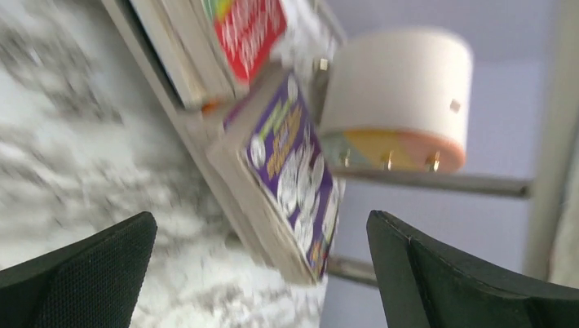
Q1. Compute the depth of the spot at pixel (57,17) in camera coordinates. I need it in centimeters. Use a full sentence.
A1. From the viewpoint of this photo, the spot at pixel (57,17) is 28.6 centimeters away.

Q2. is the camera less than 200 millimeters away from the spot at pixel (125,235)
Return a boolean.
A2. True

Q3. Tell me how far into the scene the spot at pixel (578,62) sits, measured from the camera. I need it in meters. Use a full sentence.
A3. Along the camera's viewing axis, the spot at pixel (578,62) is 0.158 meters out.

